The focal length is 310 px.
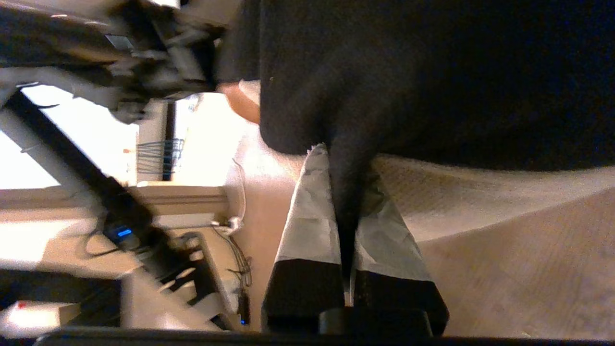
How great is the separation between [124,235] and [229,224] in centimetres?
93.6

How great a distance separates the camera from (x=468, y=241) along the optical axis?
1.740 feet

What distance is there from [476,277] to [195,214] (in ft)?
4.253

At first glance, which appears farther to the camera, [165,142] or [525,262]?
[165,142]

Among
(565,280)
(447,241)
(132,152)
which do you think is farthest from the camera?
(132,152)

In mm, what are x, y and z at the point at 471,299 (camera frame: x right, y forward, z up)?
(271, 520, -212)

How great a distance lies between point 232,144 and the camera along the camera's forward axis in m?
1.677

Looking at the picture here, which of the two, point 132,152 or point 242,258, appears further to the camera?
point 132,152

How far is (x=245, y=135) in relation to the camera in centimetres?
151.3

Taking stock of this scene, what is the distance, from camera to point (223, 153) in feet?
5.929

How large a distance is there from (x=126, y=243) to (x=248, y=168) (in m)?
0.874

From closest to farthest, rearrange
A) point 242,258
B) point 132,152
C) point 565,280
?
point 565,280, point 242,258, point 132,152

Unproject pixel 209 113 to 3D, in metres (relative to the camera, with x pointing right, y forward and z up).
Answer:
(-0.714, 2.180, 0.428)

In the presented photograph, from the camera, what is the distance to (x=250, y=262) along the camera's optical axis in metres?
1.324

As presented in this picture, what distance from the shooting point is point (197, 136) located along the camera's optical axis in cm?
247.7

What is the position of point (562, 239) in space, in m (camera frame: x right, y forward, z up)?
(0.343, 0.419, -0.089)

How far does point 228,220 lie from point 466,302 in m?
1.216

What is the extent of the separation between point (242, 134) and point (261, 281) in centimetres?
72.6

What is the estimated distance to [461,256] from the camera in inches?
21.23

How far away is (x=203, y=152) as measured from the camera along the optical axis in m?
2.256

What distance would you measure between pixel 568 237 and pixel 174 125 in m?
3.260

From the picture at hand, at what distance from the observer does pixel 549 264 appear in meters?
0.430
